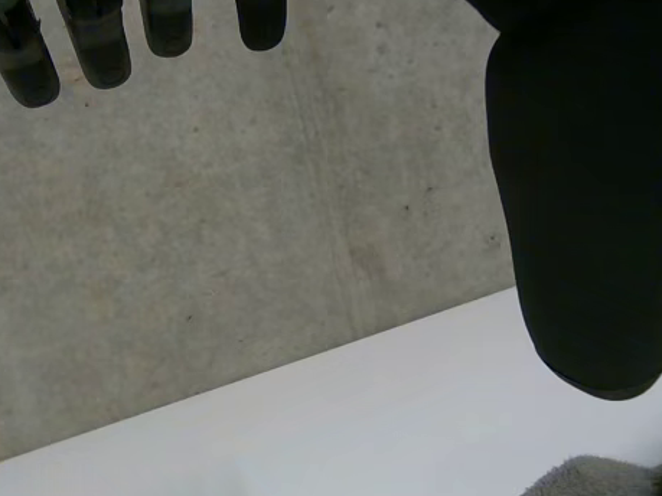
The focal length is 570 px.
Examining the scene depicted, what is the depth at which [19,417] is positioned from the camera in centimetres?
65.3

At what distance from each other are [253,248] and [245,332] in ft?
0.359

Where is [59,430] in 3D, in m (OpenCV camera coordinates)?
(-0.336, 0.227, 0.669)

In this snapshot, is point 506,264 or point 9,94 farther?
point 506,264

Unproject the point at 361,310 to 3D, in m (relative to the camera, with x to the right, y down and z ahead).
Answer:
(0.039, 0.084, 0.762)

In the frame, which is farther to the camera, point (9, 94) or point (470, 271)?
point (470, 271)

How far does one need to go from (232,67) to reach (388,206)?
262mm

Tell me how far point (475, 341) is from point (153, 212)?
1.358 ft

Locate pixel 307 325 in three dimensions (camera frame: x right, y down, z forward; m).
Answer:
(-0.031, 0.102, 0.743)

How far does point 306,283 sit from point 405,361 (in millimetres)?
158

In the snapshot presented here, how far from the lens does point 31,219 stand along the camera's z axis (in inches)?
24.39

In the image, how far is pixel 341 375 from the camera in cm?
68.8

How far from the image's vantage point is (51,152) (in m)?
0.614

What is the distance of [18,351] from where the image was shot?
640 mm

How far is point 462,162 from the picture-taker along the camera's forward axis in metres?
0.764

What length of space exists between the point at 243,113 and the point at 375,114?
167mm

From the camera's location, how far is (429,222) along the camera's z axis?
767 millimetres

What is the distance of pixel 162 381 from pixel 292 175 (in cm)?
30.8

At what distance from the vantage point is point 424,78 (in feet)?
2.391

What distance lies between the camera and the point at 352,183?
0.726m
